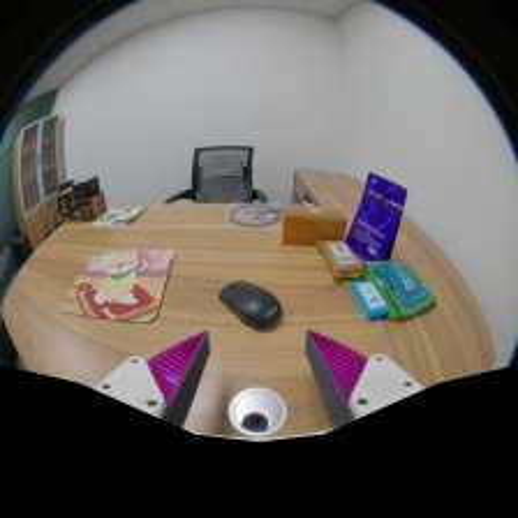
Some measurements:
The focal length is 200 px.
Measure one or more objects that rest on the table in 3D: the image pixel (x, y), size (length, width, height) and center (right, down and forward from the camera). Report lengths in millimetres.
1. black computer mouse: [250, 301], [97, 53, 31], [-13, 72, 305] mm

